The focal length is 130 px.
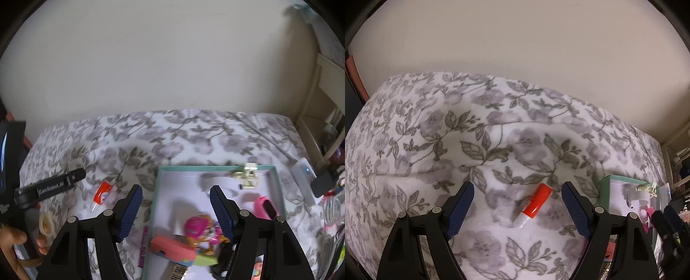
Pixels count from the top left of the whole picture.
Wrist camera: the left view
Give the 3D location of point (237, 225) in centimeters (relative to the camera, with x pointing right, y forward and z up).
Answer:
(3.9, 6.6, -4.6)

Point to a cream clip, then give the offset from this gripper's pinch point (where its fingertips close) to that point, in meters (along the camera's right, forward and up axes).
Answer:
(249, 175), offset (0.123, 0.065, -0.004)

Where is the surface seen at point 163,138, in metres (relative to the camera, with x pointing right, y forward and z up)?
(-0.027, 0.323, 0.032)

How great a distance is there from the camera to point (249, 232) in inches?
2.17

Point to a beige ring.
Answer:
[46,224]

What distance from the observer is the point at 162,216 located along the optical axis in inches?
8.31

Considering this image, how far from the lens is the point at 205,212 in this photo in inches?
8.10

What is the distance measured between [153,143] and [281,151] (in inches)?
12.88

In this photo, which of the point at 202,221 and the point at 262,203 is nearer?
the point at 202,221

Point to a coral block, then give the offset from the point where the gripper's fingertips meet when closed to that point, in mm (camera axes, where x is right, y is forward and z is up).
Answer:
[172, 247], offset (-4, 20, -97)

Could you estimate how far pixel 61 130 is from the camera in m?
0.453

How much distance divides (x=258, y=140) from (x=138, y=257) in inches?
14.27

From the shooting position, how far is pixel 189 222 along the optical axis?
0.149 m

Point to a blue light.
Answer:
[307,170]

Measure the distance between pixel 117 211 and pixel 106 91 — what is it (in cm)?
43.3

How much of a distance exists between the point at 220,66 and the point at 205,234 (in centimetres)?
37.5

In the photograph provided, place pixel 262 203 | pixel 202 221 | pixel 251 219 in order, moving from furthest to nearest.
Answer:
pixel 262 203
pixel 202 221
pixel 251 219

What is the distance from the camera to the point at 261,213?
155 millimetres

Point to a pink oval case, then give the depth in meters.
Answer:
[266,207], 0.166 meters

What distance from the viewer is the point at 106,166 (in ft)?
0.958

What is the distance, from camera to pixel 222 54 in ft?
0.857

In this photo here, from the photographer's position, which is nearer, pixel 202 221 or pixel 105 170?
pixel 202 221

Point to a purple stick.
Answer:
(143, 247)
